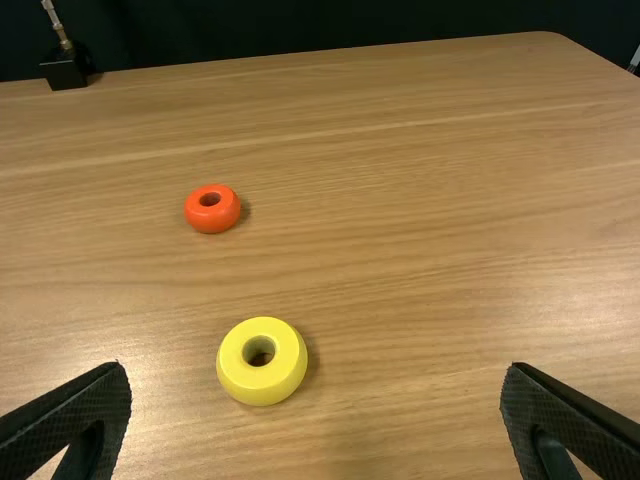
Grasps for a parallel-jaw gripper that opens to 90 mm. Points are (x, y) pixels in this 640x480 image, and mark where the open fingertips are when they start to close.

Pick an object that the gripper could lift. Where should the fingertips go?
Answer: [[203, 389], [323, 349]]

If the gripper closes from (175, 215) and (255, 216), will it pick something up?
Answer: Yes

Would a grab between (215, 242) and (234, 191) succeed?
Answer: Yes

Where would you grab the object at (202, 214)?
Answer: [[173, 225], [253, 204]]

